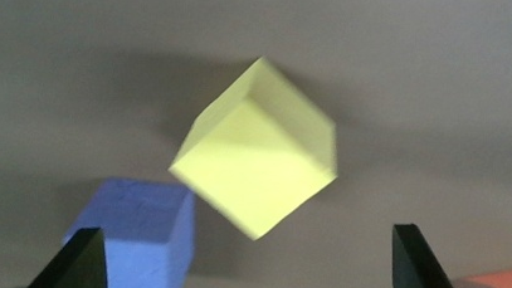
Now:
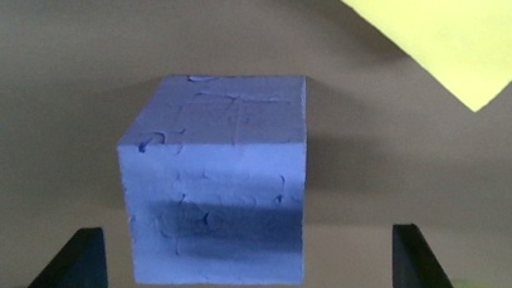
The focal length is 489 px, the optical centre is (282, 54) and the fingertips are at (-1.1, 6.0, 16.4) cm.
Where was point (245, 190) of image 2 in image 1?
[133, 272]
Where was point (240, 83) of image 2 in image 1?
[149, 190]
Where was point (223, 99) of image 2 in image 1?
[134, 204]
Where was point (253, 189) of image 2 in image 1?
[137, 272]
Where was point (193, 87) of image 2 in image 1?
[118, 192]
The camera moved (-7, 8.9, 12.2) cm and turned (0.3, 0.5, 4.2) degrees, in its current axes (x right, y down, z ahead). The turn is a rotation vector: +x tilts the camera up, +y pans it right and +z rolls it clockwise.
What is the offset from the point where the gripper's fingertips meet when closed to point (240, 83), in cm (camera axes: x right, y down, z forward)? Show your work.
In image 1: (149, 190)
Lens distortion: small
With the camera's turn undone = (149, 190) rotated by (-0.3, -0.5, -4.2) degrees = (155, 203)
Disparity in y = 203 - 83 = 120 px
Pixels from centre = 203 - 54 = 149 px
Depth = (focal length · move down - pixels from centre · move ahead) / disparity = (489 · 8.9 - 149 · 12.2) / 120 = (4352.1 - 1817.8) / 120 = 2534.3 / 120 = 21.1 cm
Right of the camera = (x - centre x) · depth / focal length = (240 - 282) · 21.1 / 489 = -1.8 cm
Down from the camera = (y - centre y) · depth / focal length = (83 - 54) · 21.1 / 489 = 1.3 cm
Offset = (right, down, depth) - fingertips = (-1.8, 1.3, 21.1) - (-1.1, 6.0, 16.4) = (-0.7, -4.7, 4.7) cm
Would the fingertips close on that exact spot? no
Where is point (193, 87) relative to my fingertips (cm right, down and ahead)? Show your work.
In image 1: (118, 192)
Lens distortion: small
With the camera's turn undone = (118, 192) rotated by (-0.3, -0.5, -4.2) degrees = (124, 207)
Disparity in y = 207 - 87 = 120 px
Pixels from centre = 207 - 54 = 153 px
Depth = (focal length · move down - pixels from centre · move ahead) / disparity = (489 · 8.9 - 153 · 12.2) / 120 = (4352.1 - 1866.6) / 120 = 2485.5 / 120 = 20.7 cm
Right of the camera = (x - centre x) · depth / focal length = (193 - 282) · 20.7 / 489 = -3.8 cm
Down from the camera = (y - centre y) · depth / focal length = (87 - 54) · 20.7 / 489 = 1.4 cm
Offset = (right, down, depth) - fingertips = (-3.8, 1.4, 20.7) - (-1.1, 6.0, 16.4) = (-2.7, -4.6, 4.3) cm
Would the fingertips close on that exact spot? no
